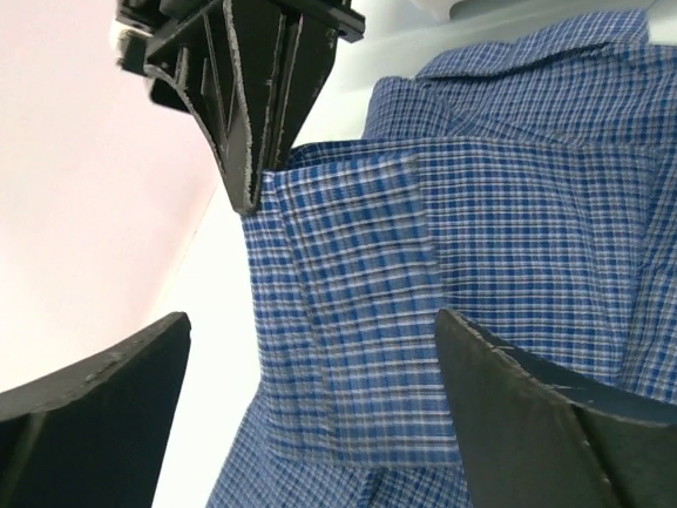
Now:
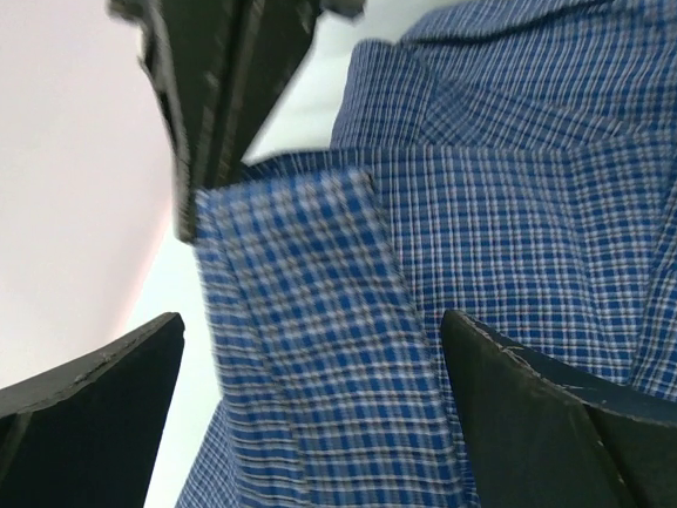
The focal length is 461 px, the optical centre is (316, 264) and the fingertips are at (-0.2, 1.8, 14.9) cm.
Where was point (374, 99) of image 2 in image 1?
[397, 127]
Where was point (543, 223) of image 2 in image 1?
[560, 214]
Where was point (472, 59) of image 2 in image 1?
[481, 94]
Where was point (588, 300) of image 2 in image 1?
[595, 286]
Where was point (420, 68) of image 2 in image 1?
[437, 102]
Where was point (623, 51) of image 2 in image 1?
[613, 88]
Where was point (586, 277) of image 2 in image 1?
[594, 264]
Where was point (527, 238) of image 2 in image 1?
[545, 228]
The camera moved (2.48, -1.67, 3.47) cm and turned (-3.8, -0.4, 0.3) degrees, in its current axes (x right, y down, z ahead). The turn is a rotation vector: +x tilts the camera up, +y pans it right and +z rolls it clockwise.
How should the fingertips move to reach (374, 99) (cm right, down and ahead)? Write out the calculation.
Match in image 1: (397, 127)
Lens distortion: small
Corrected for the turn = (397, 127) rotated by (3.8, 0.4, -0.3) degrees = (401, 92)
Parallax in x = 401 − 374 = 27 px
Pixels from centre = 401 − 316 = 85 px
Depth = (focal length × move right − pixels from centre × move ahead) / parallax = (461 × 2.48 − 85 × 3.47) / 27 = (1143.28 − 294.95) / 27 = 848.33 / 27 = 31.4 cm
Right of the camera = (x − centre x) × depth / focal length = (374 − 316) × 31.4 / 461 = 4.0 cm
Down from the camera = (y − centre y) × depth / focal length = (99 − 264) × 31.4 / 461 = -11.2 cm
Offset = (right, down, depth) − fingertips = (4.0, -11.2, 31.4) − (-0.2, 1.8, 14.9) = (4.2, -13.0, 16.5) cm
Is that point where the fingertips would close? no
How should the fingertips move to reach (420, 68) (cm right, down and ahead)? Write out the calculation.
Match in image 1: (437, 102)
Lens distortion: small
Corrected for the turn = (437, 102) rotated by (3.8, 0.4, -0.3) degrees = (443, 66)
Parallax in x = 443 − 420 = 23 px
Pixels from centre = 443 − 316 = 127 px
Depth = (focal length × move right − pixels from centre × move ahead) / parallax = (461 × 2.48 − 127 × 3.47) / 23 = (1143.28 − 440.69) / 23 = 702.59 / 23 = 30.5 cm
Right of the camera = (x − centre x) × depth / focal length = (420 − 316) × 30.5 / 461 = 6.9 cm
Down from the camera = (y − centre y) × depth / focal length = (68 − 264) × 30.5 / 461 = -13.0 cm
Offset = (right, down, depth) − fingertips = (6.9, -13.0, 30.5) − (-0.2, 1.8, 14.9) = (7.1, -14.8, 15.6) cm
Is that point where the fingertips would close? no
